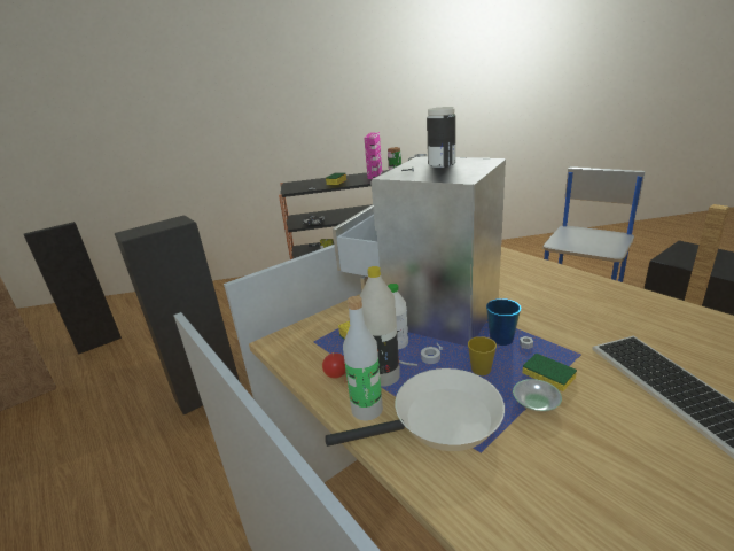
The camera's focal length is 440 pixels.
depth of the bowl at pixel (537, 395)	40.5 inches
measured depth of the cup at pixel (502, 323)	46.4 inches
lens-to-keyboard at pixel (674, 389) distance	39.1 inches
